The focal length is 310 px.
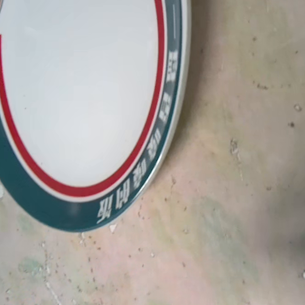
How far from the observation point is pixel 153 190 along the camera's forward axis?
6.48 inches

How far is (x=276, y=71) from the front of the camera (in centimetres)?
11.6

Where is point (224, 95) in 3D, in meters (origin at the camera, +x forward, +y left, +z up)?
(0.132, -0.032, 0.022)

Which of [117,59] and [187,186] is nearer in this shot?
[187,186]

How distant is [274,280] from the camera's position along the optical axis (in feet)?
0.392

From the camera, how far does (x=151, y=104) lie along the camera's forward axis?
14.7 cm

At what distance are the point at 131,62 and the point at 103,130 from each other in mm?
38

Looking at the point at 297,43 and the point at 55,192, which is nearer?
the point at 297,43

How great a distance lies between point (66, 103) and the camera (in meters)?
0.202

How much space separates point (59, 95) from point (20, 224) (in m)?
0.108

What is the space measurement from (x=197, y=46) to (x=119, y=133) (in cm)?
5.8

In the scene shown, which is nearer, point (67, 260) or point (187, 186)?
point (187, 186)

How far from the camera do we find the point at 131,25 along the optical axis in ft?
0.529

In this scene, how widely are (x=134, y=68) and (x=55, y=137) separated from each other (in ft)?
0.246

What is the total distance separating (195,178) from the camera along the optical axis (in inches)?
5.72

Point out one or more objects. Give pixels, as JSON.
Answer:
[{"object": "partial-ring plate", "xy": [76, 66]}]

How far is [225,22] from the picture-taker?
13.0 centimetres

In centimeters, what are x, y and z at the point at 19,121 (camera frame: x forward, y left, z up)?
(22.9, 8.2, 1.7)
